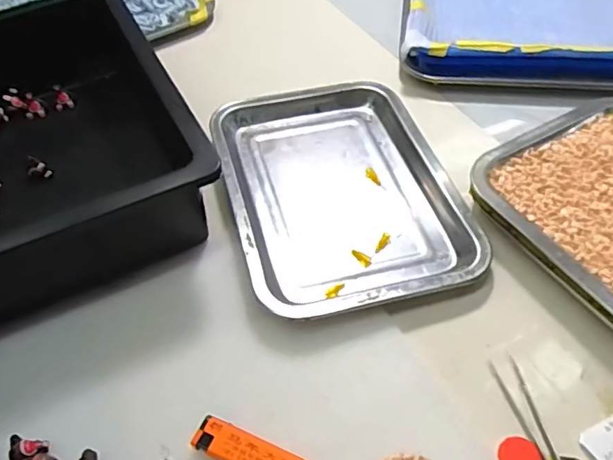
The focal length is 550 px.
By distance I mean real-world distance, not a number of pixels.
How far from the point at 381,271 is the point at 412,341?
0.062 metres

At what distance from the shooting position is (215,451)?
333 millimetres

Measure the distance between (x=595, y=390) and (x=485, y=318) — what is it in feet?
0.266

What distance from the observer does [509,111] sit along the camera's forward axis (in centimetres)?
56.6

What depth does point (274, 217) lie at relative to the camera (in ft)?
1.541

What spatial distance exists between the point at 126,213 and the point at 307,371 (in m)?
0.164

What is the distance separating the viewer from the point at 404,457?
0.335 m

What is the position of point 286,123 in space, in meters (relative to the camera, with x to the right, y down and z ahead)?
(-0.020, -0.105, 0.555)

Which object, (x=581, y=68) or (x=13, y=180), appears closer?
(x=13, y=180)

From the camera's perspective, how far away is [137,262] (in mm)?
418

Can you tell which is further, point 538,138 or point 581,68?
point 581,68

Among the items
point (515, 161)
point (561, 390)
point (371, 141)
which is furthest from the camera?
point (371, 141)

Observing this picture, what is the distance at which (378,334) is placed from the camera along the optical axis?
392mm

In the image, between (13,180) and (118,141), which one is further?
(118,141)

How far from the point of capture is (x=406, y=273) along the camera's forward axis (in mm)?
429

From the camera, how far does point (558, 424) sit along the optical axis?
354 mm

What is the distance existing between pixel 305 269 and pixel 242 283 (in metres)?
0.050

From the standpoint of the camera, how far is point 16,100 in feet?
1.860

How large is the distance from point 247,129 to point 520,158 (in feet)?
0.808

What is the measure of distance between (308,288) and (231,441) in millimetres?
125

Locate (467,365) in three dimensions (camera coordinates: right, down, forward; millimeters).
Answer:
(110, 93, 379)

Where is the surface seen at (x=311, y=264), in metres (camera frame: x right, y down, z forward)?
(0.004, 0.027, 0.434)

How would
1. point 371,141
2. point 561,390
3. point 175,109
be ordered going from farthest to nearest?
point 371,141 > point 175,109 > point 561,390
